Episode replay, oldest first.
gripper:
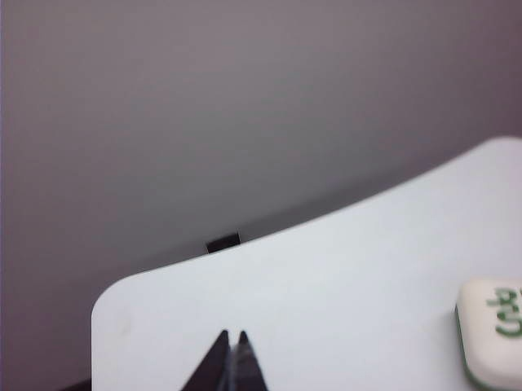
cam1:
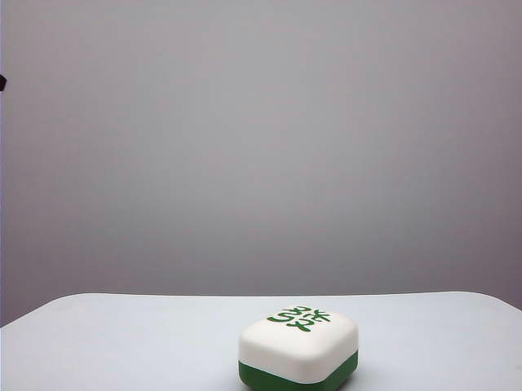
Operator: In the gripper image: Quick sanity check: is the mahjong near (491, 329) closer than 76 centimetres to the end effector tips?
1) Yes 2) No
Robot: 1
